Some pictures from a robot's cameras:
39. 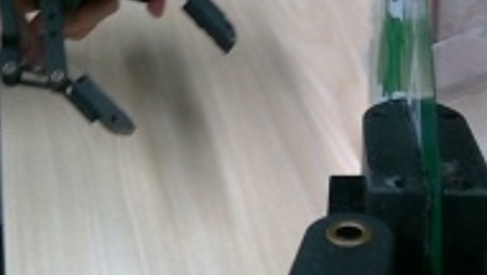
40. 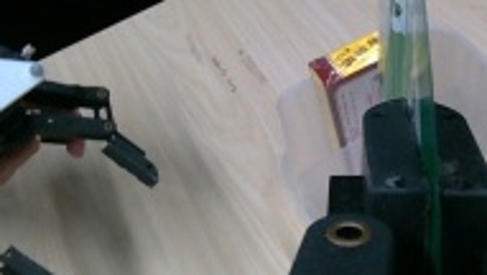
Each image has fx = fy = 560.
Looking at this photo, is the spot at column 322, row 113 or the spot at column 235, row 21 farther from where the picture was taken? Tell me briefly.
The farther one is the spot at column 235, row 21.

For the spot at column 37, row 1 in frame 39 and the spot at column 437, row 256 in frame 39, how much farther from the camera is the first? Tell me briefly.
The spot at column 37, row 1 in frame 39 is farther by 261 mm.

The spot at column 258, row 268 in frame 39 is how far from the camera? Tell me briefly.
The spot at column 258, row 268 in frame 39 sits about 338 mm away.

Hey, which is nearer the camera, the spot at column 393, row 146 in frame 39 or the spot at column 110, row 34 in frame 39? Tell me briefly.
The spot at column 393, row 146 in frame 39 is closer to the camera.

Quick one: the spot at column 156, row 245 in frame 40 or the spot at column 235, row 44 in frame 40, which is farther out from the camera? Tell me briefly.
It would be the spot at column 235, row 44 in frame 40.

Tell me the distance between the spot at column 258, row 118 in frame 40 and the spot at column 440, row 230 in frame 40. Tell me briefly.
Around 394 mm, point to point.

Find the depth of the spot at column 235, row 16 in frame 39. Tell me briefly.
Depth: 467 mm.

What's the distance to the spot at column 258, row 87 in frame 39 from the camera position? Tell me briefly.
Maybe 418 mm.

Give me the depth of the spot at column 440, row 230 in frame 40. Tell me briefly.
I'd estimate 73 mm.

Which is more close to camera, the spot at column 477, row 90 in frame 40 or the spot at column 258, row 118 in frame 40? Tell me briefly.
Closer: the spot at column 477, row 90 in frame 40

